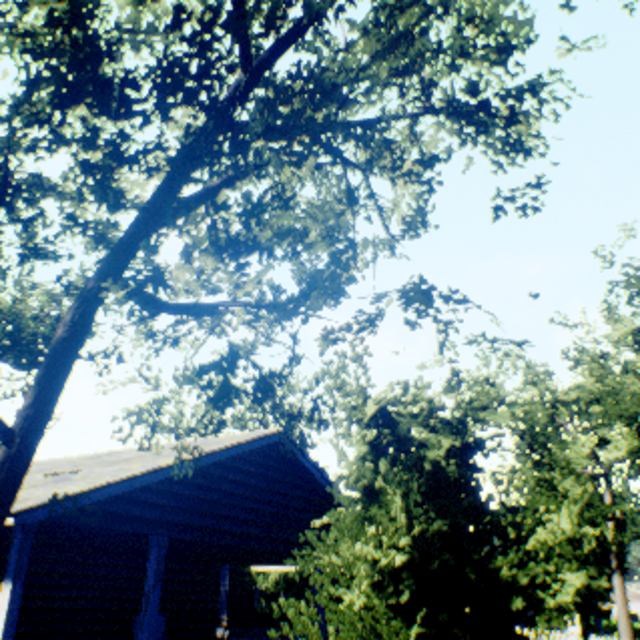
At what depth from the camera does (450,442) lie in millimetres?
7252

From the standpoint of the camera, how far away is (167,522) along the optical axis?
35.0 ft

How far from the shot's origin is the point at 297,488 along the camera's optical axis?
14139 mm

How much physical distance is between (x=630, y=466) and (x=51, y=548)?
1191 centimetres

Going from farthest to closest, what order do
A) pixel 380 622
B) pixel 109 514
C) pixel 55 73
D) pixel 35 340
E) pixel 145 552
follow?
1. pixel 35 340
2. pixel 145 552
3. pixel 109 514
4. pixel 380 622
5. pixel 55 73

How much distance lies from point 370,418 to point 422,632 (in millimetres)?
2625

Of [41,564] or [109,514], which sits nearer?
[109,514]

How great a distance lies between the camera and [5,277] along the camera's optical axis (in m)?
29.3

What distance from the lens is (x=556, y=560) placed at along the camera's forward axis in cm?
2048

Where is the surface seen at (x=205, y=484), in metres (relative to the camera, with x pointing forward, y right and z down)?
(11.64, -2.07, 2.94)

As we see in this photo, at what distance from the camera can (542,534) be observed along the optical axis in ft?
69.9

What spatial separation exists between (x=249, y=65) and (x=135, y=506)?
8187 millimetres

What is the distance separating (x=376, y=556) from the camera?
7350 millimetres

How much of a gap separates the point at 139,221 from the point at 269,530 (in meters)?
10.4

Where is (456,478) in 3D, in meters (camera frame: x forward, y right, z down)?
(8.10, 1.68, 1.94)

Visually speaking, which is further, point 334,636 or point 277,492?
point 277,492

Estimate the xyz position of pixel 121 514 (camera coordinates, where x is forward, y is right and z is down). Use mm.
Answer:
(9896, -3057, 2963)

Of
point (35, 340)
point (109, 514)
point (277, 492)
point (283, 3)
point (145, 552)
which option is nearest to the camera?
point (283, 3)

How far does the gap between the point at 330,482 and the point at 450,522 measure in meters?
6.59

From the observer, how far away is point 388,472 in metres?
7.37

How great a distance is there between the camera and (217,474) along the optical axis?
12.0m

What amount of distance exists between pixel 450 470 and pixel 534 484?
1646cm

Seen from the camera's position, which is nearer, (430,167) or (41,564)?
(430,167)
